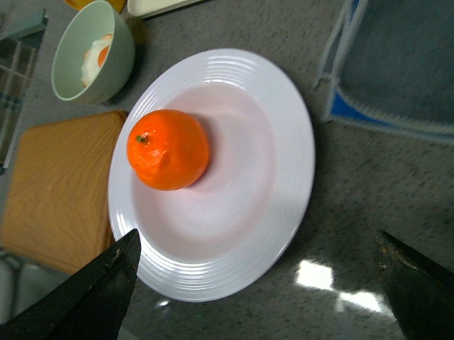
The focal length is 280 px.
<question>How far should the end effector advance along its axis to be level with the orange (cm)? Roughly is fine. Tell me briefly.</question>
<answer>Looks like 13 centimetres.</answer>
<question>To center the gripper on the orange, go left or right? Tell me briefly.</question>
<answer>Left for the orange.</answer>
